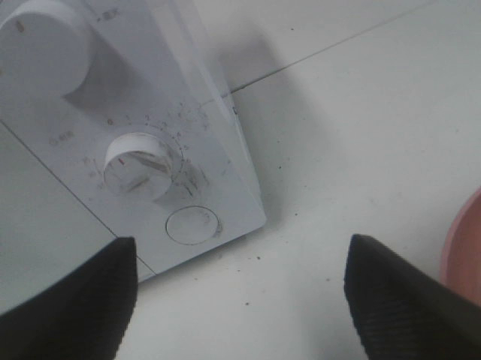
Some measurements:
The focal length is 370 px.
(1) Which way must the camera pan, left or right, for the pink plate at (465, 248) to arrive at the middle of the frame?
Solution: right
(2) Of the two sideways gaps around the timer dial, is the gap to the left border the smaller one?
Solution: yes
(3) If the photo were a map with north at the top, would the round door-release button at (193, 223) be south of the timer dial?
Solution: yes
